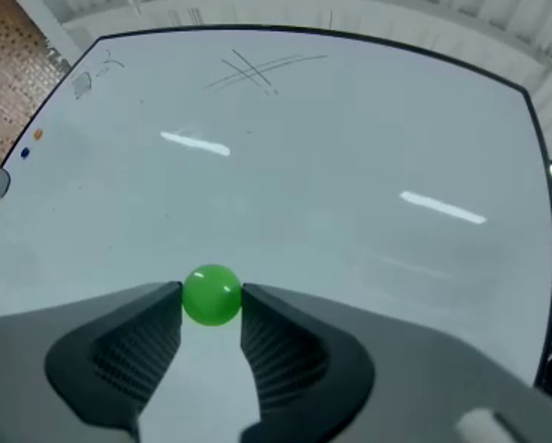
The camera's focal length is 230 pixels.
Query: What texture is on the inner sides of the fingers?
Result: Fine ridges
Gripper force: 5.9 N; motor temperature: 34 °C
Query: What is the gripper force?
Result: 5.9 N
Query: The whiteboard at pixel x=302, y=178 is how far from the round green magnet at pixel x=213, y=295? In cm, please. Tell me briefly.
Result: Looks like 21 centimetres.
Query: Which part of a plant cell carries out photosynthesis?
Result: The chloroplast
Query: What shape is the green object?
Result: Round, like a ball
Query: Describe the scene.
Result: A gripper with two dark fingers holds a shiny green object in front of a large whiteboard. The board has a few dark scribbles near the top and two small coloured dots, orange and blue, at the left. Bright streaks of light reflect off its surface.
